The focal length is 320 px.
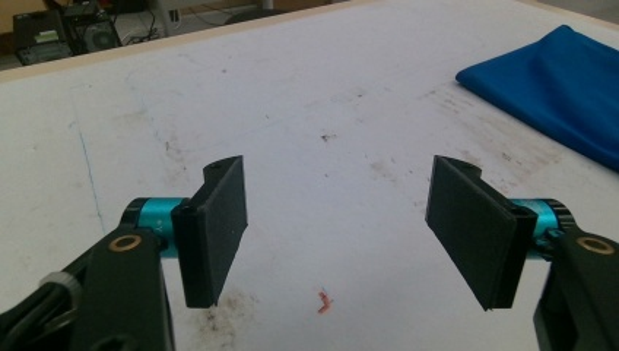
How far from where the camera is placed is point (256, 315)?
16.3cm

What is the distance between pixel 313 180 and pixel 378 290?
89mm

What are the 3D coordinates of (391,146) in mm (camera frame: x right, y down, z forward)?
(67, -23, 258)

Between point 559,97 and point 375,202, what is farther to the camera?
point 559,97

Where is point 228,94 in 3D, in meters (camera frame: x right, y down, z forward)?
(-0.080, -0.080, 0.311)

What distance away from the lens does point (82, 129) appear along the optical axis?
0.268 m

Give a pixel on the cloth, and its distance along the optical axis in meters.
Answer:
(562, 81), 0.318 meters

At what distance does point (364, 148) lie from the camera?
25.7cm

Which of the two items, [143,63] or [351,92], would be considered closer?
[351,92]

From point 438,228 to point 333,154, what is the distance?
5.93 inches

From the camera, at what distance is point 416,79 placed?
1.108ft

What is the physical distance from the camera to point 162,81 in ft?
1.074

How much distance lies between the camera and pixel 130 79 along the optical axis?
12.91 inches

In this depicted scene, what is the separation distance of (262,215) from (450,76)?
0.873ft

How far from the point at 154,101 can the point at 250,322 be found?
0.763 ft

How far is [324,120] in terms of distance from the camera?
0.927ft

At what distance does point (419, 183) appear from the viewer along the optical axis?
0.754 ft

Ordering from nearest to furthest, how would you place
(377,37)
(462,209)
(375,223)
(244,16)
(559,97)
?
(462,209) < (375,223) < (559,97) < (377,37) < (244,16)
